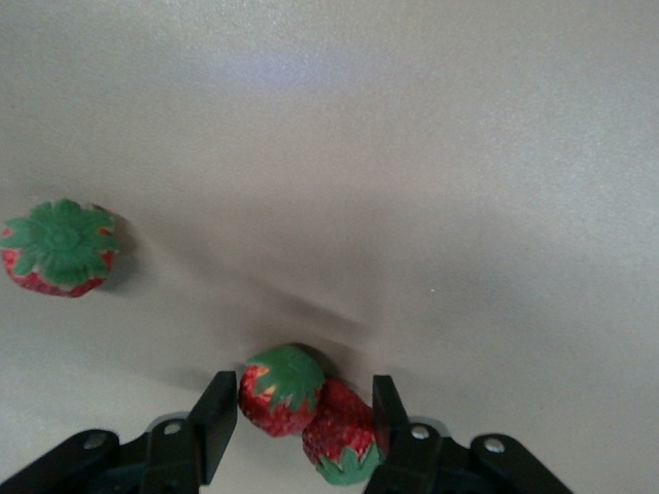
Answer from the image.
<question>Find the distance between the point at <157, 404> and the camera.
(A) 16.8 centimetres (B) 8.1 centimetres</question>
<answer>A</answer>
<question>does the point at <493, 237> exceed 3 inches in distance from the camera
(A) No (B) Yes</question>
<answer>B</answer>
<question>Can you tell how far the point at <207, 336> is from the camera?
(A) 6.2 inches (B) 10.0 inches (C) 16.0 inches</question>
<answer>A</answer>
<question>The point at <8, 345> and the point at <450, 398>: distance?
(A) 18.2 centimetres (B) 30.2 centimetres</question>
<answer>A</answer>
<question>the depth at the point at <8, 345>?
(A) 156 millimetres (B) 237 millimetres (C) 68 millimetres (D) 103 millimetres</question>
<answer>A</answer>
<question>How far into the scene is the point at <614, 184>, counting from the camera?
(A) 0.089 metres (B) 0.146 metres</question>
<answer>B</answer>
